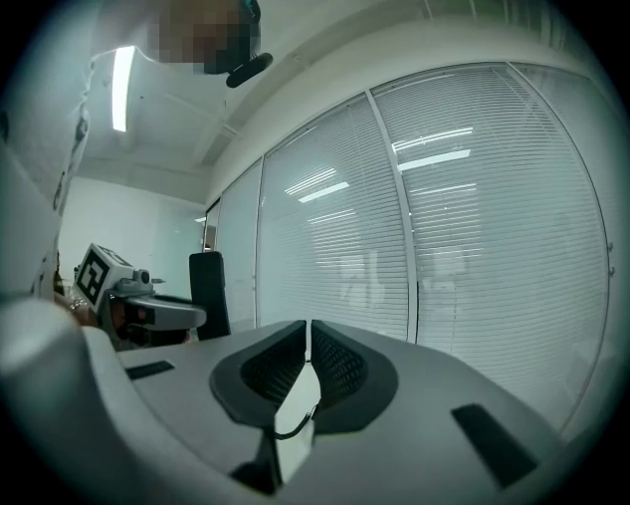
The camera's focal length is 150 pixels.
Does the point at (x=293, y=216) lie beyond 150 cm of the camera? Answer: No
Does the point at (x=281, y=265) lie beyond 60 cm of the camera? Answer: Yes
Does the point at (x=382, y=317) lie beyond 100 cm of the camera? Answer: No
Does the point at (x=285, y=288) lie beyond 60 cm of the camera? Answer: Yes
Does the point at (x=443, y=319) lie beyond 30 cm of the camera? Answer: Yes
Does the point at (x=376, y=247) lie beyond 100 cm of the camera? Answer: No
